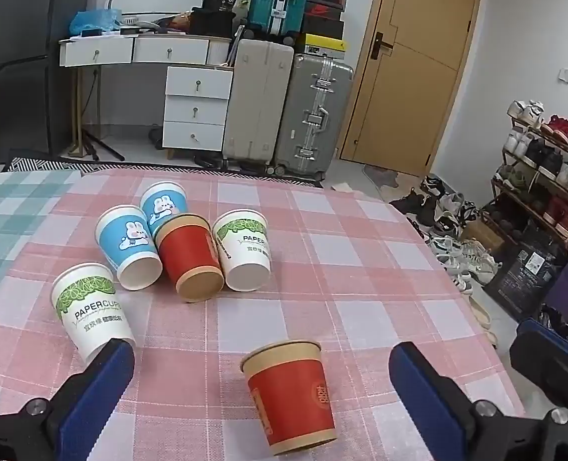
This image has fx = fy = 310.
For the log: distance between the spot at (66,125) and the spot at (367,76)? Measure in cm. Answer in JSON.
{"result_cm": 212.6}
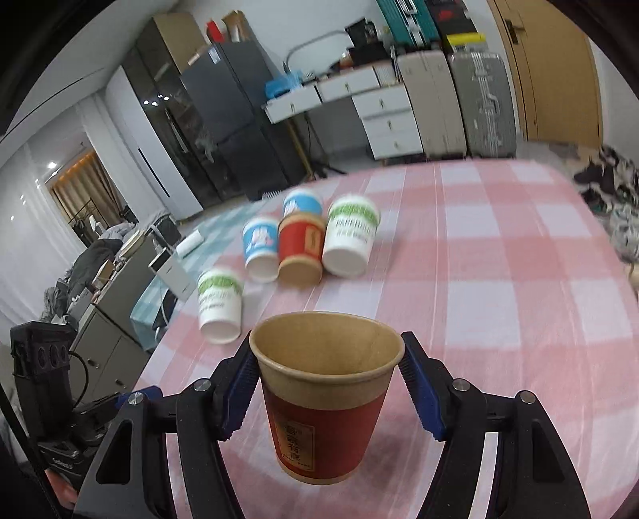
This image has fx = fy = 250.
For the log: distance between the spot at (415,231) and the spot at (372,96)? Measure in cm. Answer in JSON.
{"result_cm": 138.5}
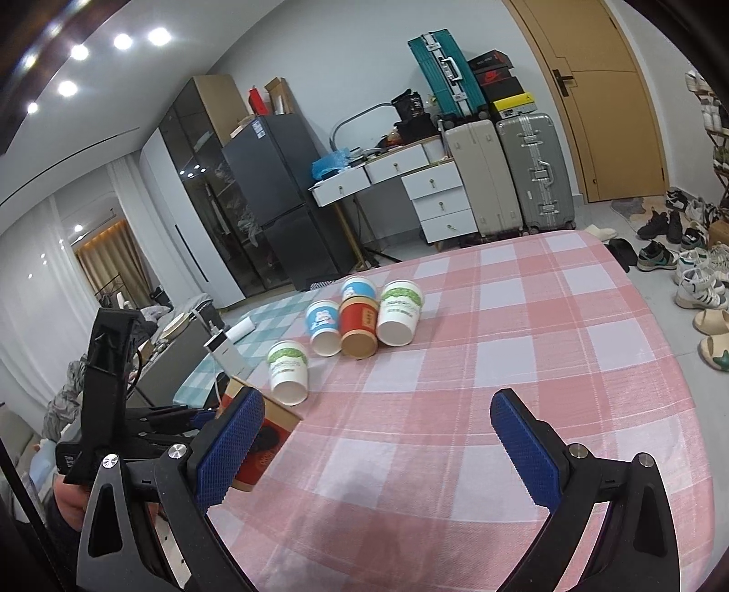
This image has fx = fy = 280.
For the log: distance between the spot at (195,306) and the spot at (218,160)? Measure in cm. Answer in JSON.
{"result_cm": 144.6}
